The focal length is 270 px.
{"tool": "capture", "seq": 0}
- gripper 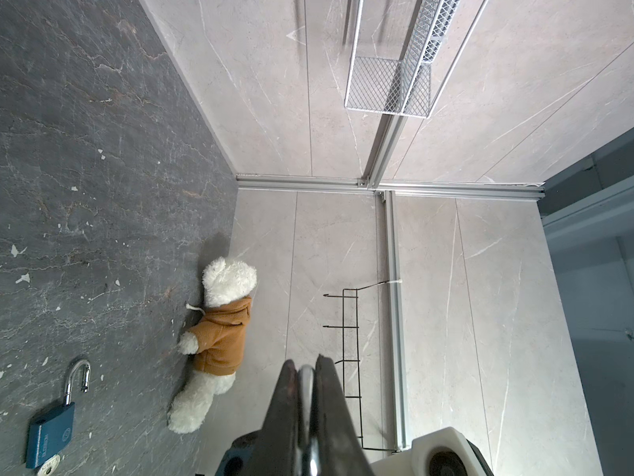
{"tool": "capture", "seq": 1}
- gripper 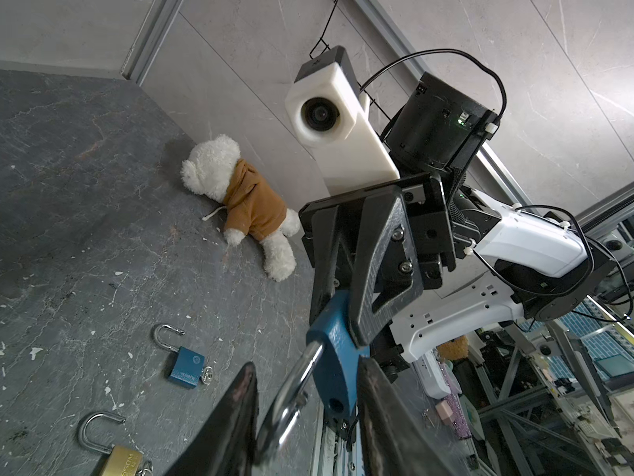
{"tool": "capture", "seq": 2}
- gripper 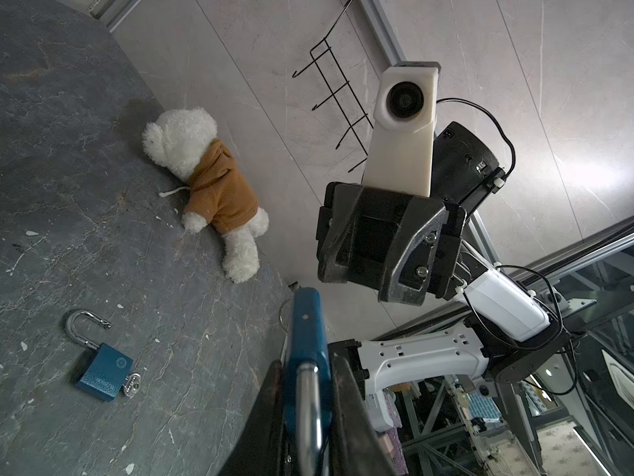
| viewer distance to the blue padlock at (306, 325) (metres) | 0.089 |
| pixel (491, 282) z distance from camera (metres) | 0.332 |
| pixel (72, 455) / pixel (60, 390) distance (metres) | 0.047 |
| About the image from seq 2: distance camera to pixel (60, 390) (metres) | 0.223 |
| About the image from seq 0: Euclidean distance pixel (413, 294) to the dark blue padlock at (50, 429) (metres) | 0.733 |
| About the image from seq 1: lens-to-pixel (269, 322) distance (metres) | 0.496 |
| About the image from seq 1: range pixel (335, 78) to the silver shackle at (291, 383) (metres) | 0.124 |
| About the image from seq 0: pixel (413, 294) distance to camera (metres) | 0.767 |
